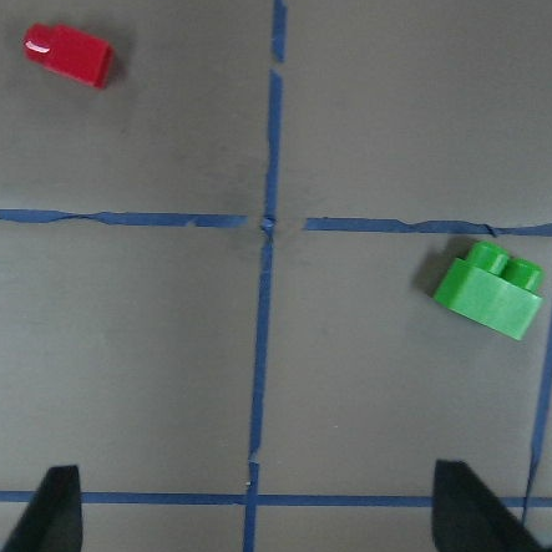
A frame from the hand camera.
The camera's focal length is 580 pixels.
Moving the red block near (71, 52) over to the green block near (491, 287) requires a horizontal shift in the frame to the right.
The way the green block near (491, 287) must go, vertically in the frame, to land at the red block near (71, 52) is up.
